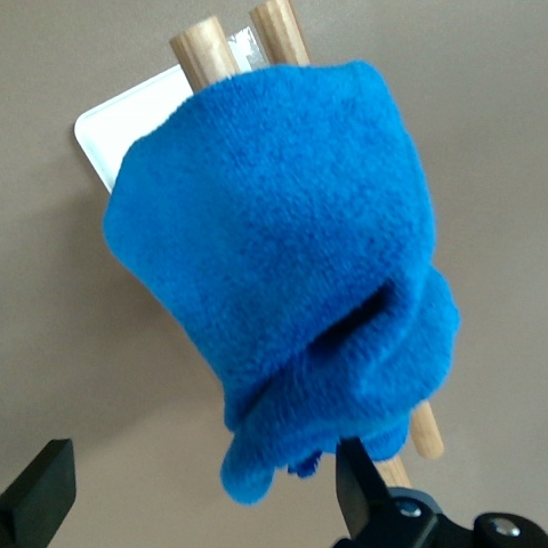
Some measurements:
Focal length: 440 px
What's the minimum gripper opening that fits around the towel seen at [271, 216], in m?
~0.078 meters
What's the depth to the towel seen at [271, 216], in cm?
~11.0 centimeters
